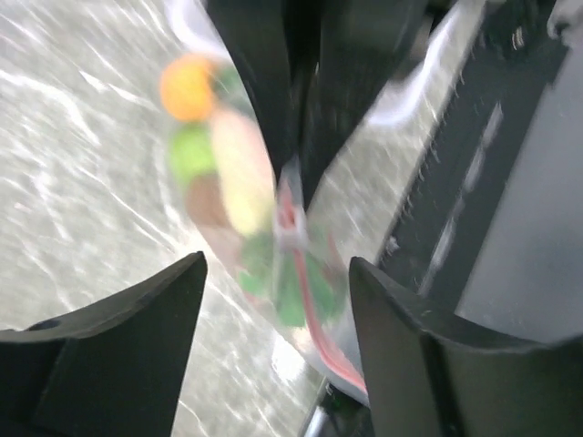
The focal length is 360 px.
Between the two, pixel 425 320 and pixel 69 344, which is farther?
pixel 425 320

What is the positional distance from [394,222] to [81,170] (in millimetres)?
400

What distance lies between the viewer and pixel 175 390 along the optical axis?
0.116 metres

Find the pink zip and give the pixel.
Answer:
(310,304)

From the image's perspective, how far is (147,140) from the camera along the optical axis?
1.453 ft

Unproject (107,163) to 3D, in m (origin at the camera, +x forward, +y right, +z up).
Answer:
(0.440, -0.226, 0.071)

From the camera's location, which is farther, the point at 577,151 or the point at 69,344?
the point at 577,151

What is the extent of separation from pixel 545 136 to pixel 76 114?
2.002 feet

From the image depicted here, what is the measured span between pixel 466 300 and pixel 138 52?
0.530 m

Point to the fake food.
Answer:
(223, 178)

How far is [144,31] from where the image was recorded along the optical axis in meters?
0.443

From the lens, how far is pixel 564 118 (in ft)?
1.570

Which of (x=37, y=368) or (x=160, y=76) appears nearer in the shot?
(x=37, y=368)

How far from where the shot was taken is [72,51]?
0.436 meters

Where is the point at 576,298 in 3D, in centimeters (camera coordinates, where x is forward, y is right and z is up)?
(47.8, 38.8, -10.5)

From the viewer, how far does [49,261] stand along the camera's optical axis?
1.425 feet

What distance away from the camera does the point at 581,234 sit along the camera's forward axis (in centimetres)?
47.9

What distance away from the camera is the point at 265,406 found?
45.4cm

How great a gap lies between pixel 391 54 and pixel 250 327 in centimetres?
41.5
